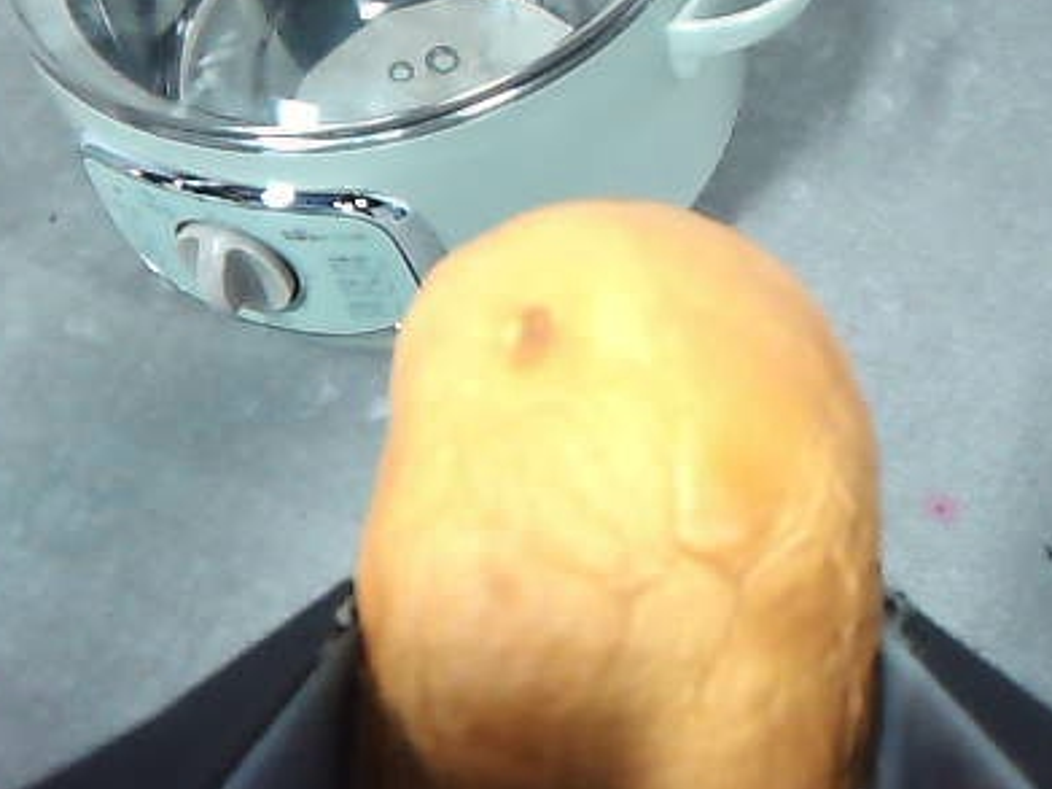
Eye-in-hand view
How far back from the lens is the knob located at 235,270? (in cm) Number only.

37.6

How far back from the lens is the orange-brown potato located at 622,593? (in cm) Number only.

9.5

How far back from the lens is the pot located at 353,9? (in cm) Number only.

49.9

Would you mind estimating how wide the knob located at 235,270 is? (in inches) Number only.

1.5

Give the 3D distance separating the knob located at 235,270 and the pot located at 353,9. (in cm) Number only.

17.1

